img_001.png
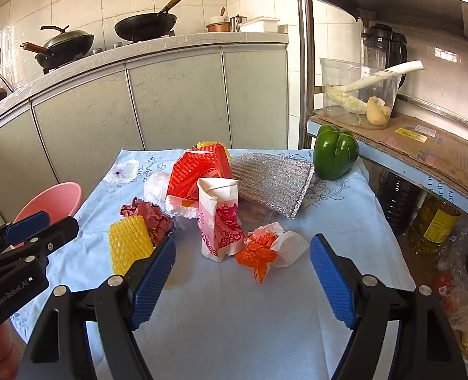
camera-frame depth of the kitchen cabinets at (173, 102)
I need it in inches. ~29.7 inches
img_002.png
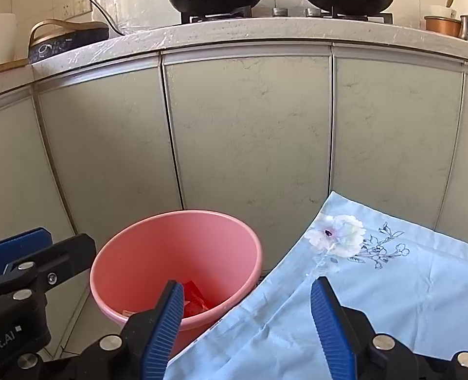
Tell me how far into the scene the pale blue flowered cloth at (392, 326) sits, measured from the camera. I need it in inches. ~9.7 inches
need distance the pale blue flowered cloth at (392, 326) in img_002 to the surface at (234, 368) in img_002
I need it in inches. ~6.3 inches
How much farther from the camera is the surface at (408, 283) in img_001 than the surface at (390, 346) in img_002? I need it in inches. 3.7 inches
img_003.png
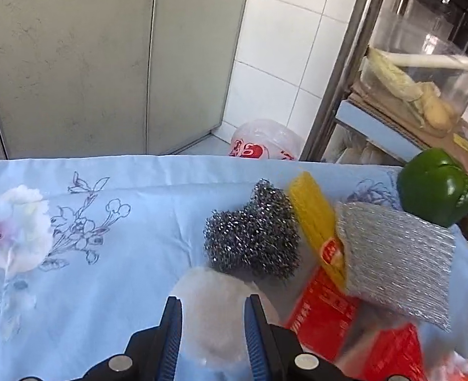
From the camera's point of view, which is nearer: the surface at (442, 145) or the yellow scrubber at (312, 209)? the yellow scrubber at (312, 209)
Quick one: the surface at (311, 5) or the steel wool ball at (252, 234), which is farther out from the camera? the surface at (311, 5)
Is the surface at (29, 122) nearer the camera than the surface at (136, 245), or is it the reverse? the surface at (136, 245)
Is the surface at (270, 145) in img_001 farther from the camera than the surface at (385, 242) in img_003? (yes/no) yes
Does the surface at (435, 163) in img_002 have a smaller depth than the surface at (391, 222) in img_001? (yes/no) no
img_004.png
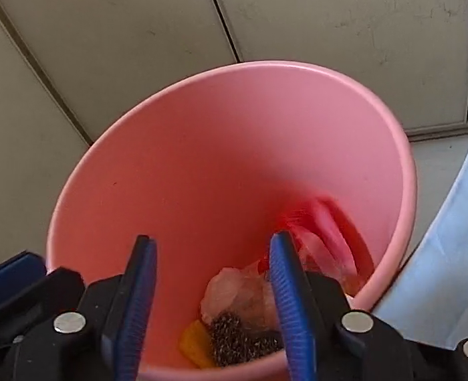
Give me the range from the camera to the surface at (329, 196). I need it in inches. ~13.4 inches
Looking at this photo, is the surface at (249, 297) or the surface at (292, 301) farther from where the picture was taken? the surface at (249, 297)
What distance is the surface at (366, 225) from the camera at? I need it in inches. ~12.0 inches
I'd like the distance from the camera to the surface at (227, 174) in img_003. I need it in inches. ~10.8 inches
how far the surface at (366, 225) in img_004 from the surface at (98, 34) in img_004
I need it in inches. ~21.4 inches
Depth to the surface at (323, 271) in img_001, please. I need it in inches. ~3.6 inches
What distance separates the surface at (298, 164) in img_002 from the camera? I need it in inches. ~29.2 inches
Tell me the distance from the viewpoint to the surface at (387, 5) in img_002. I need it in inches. ~28.8 inches
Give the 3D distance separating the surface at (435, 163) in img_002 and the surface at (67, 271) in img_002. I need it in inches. ~35.0 inches
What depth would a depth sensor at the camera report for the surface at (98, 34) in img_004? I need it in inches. ~24.9 inches
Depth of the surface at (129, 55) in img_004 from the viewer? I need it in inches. ~26.0 inches
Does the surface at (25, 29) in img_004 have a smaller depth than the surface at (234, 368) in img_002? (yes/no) no
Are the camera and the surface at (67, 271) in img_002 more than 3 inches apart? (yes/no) yes
